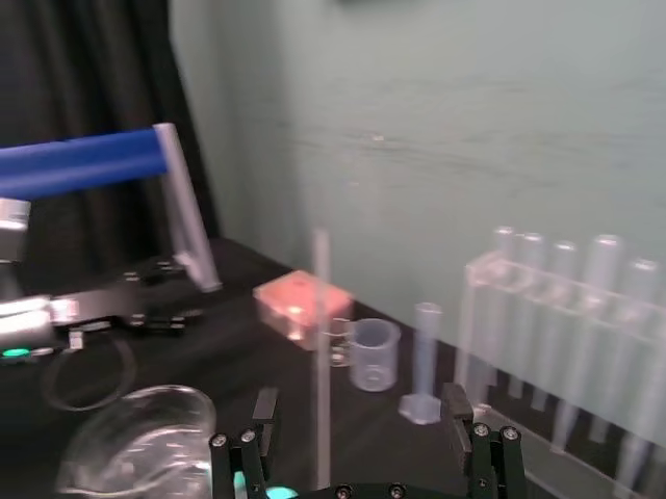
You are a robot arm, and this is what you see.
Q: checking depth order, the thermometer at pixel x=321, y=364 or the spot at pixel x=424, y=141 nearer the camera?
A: The thermometer at pixel x=321, y=364 sits closer.
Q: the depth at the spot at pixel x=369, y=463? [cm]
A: The depth is 39.2 centimetres.
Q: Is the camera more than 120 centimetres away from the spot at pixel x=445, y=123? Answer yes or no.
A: No
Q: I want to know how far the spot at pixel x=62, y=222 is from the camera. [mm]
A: 1100 millimetres or so.
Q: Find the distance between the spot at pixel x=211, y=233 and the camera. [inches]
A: About 43.1 inches from the camera.
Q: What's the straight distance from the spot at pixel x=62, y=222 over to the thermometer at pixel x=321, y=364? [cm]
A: roughly 95.4 centimetres
